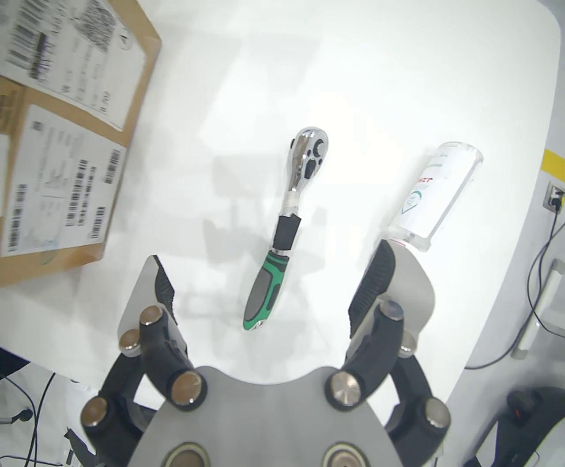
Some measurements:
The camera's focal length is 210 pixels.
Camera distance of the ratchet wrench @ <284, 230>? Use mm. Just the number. 204
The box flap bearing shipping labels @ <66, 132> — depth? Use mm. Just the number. 145
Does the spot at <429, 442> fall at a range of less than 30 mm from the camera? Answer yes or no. no
